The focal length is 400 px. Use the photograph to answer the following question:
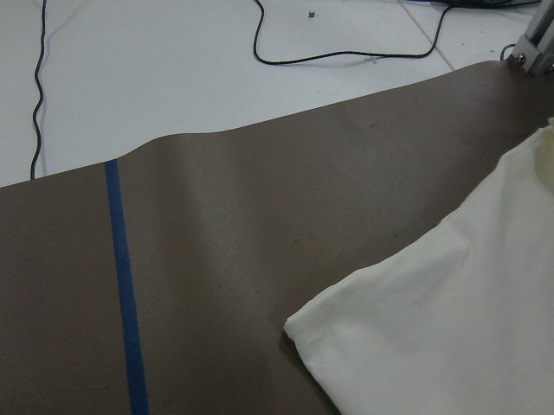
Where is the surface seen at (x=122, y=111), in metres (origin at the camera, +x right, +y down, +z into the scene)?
(-0.193, -0.123, 0.501)

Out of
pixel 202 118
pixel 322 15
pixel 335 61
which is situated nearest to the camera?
pixel 202 118

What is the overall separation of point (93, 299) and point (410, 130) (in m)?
0.273

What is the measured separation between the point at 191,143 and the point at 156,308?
13.9 centimetres

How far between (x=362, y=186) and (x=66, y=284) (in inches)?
8.78

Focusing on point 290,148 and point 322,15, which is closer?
point 290,148

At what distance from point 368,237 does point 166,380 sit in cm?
16.2

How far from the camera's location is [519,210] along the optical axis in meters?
0.291

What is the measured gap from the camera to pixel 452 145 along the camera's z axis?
0.325 metres

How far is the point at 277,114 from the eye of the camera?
0.491 metres

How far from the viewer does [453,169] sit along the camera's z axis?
31.4 cm

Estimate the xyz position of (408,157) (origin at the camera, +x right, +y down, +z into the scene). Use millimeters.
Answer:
(104, -41, 321)

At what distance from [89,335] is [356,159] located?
228 mm

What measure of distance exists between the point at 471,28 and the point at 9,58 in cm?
64.7

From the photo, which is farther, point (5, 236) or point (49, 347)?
point (5, 236)

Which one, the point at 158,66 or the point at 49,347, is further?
the point at 158,66

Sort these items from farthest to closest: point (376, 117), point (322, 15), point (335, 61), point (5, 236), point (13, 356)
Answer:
point (322, 15), point (335, 61), point (376, 117), point (5, 236), point (13, 356)

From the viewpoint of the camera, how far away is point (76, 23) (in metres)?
0.595

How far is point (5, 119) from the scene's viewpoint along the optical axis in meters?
0.501

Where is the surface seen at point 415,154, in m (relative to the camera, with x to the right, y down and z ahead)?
(0.110, -0.044, 0.322)

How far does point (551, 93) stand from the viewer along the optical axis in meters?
0.349

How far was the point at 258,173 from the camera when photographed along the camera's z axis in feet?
1.041

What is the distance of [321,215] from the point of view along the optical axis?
0.297m
